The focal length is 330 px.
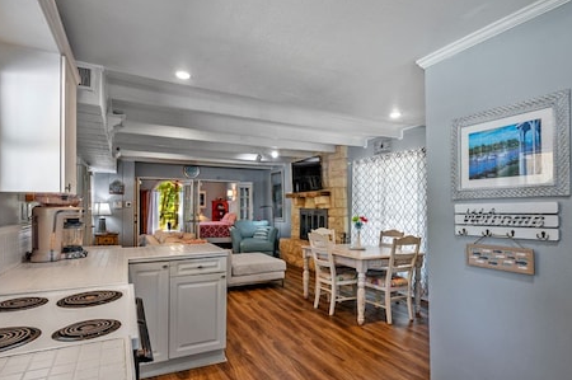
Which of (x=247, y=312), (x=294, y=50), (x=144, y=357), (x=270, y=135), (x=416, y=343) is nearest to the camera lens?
(x=144, y=357)

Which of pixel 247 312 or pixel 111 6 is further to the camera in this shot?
pixel 247 312

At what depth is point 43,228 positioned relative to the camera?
221cm

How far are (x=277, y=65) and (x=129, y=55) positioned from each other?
0.99m

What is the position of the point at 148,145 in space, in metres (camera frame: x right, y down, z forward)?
(-2.36, -0.74, 5.77)

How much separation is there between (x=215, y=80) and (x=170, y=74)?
0.34 metres

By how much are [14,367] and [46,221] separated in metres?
1.74

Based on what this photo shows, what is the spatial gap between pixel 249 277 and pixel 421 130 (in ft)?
10.3

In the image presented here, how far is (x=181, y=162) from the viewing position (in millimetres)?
7981

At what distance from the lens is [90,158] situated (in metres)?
4.77

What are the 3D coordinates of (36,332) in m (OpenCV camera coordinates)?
(-0.77, 0.44, 1.00)

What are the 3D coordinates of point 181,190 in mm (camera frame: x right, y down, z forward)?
(-2880, 36, 9163)

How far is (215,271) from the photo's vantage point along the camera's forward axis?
103 inches

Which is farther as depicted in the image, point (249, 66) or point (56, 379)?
point (249, 66)

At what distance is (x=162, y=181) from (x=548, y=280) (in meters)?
8.64

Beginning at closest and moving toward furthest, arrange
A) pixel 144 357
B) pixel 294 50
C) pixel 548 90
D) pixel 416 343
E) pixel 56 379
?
1. pixel 56 379
2. pixel 144 357
3. pixel 548 90
4. pixel 294 50
5. pixel 416 343

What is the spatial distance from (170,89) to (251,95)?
27.9 inches

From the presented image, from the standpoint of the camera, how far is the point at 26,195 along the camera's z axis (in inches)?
84.1

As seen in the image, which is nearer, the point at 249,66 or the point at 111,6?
the point at 111,6

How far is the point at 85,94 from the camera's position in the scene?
7.50ft

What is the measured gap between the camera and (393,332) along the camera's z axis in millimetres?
3156

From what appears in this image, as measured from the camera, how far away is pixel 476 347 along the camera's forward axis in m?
1.84

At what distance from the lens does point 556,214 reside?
156cm
